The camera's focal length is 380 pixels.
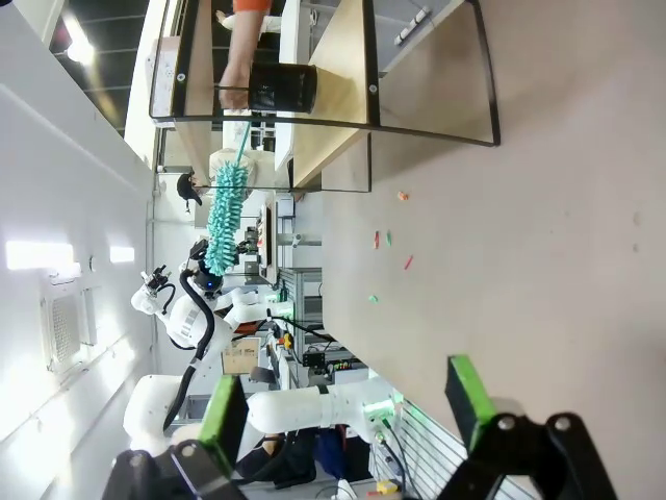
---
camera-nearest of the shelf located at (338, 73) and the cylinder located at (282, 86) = shelf
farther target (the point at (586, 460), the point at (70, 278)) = point at (70, 278)
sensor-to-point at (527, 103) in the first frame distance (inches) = 12.9
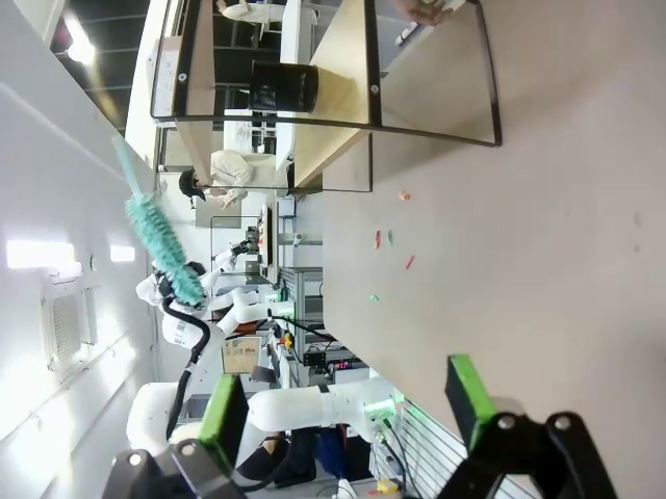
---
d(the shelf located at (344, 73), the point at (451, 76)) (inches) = 6.6
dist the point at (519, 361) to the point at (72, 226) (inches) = 128.8
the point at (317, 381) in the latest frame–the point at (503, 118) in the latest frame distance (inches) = 96.9
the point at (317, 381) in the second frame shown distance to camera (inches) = 101.4
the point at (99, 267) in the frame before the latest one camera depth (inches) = 125.8
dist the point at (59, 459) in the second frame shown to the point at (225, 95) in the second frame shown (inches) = 197.5
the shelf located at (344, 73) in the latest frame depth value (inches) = 15.6
